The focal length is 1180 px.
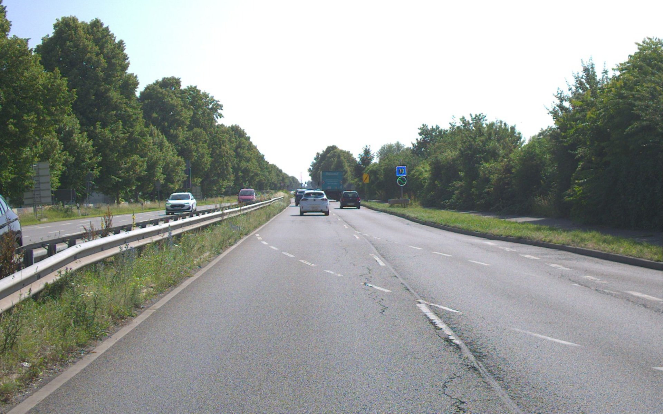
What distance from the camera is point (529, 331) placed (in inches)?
516

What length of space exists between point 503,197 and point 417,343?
53.5 meters

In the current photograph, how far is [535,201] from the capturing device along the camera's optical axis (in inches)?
2296

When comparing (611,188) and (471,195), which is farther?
(471,195)

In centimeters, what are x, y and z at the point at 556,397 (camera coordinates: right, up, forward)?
(169, -144, 880)

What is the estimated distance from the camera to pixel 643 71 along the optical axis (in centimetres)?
4064

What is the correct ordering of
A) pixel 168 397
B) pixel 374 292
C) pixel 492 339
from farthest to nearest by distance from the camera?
pixel 374 292 > pixel 492 339 > pixel 168 397

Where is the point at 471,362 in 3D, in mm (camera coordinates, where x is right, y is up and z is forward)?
(1279, -1419, 10607)

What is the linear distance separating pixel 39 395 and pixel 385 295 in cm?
902

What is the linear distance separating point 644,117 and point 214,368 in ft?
102

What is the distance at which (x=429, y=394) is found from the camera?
8.94 m

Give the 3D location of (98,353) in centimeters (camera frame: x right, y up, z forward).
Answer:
(-209, -135, 1071)

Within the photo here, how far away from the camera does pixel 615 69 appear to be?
159ft

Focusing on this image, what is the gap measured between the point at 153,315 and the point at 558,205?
4266 cm

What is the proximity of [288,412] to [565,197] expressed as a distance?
4546 centimetres

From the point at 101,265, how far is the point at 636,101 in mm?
22267

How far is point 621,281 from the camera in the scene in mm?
20613

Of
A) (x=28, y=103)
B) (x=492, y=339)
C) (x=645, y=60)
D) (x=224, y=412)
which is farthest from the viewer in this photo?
(x=28, y=103)

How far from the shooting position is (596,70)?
163 ft

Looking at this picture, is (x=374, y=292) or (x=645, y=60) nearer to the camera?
(x=374, y=292)

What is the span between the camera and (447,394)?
8.88m

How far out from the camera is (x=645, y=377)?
988 centimetres

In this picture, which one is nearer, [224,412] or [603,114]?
[224,412]
